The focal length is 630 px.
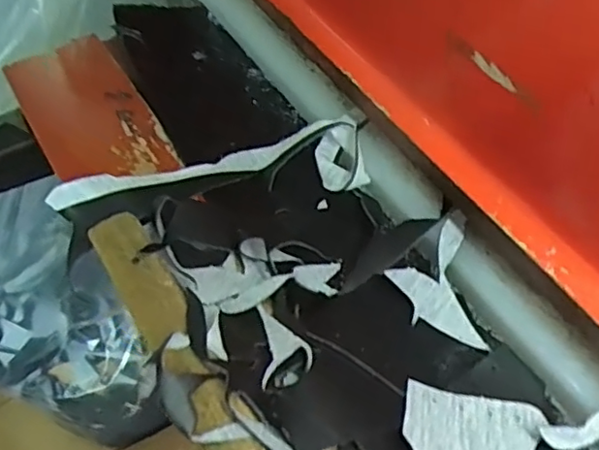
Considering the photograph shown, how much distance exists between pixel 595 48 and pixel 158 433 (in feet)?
3.720

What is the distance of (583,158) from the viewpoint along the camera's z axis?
505 mm

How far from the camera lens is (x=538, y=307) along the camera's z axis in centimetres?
47.9

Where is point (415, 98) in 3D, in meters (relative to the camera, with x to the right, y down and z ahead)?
(0.095, -0.104, 0.521)

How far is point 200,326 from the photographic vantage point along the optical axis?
0.446 meters

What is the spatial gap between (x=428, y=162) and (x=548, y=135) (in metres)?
0.099

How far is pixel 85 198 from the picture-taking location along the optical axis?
529mm

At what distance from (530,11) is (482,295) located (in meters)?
0.229

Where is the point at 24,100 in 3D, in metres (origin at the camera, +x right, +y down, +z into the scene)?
(-0.284, -0.129, 0.654)

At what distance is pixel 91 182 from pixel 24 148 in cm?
15.1

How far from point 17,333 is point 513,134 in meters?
0.862

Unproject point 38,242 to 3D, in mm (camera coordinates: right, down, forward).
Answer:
(-428, 29, 1037)

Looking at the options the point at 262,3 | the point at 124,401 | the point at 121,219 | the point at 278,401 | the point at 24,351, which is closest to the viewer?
the point at 278,401

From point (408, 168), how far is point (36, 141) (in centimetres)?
38.0

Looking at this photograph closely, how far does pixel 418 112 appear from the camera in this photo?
0.516 m

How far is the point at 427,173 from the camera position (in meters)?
0.514

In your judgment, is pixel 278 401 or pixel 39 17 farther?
pixel 39 17

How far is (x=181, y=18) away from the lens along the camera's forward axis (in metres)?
0.772

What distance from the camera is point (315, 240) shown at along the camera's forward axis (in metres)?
0.571

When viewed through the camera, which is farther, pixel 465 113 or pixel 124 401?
pixel 124 401

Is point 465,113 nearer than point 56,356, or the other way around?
point 465,113

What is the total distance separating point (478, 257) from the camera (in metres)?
0.508

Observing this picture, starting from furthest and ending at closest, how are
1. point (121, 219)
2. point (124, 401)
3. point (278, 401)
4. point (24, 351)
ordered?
point (124, 401) → point (24, 351) → point (121, 219) → point (278, 401)
